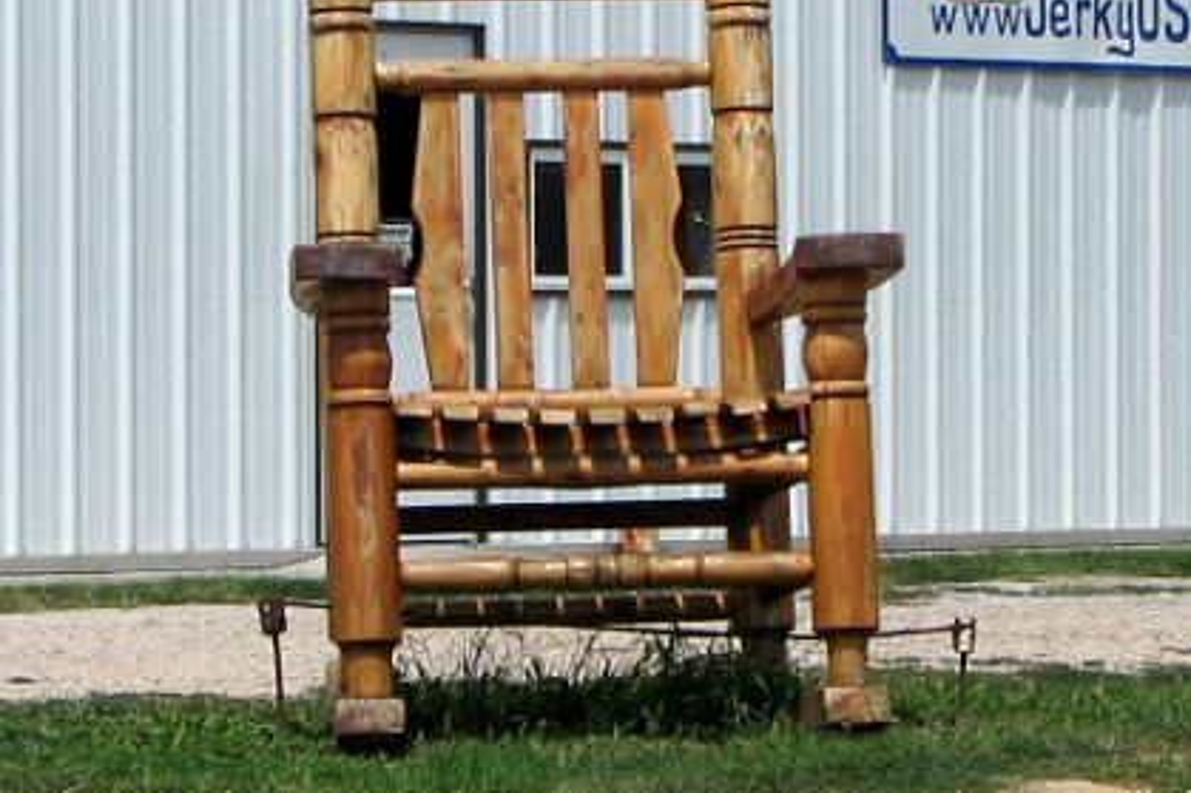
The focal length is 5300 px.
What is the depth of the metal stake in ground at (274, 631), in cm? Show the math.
Edges: (271, 596), (278, 722)
Actual size ≈ 24.0 cm
Apparent size = sqrt((278 - 271)^2 + (722 - 596)^2) = 126 px
Depth = focal length * actual size / apparent size = 5300 * 24.0 / 126 = 1009.5 cm
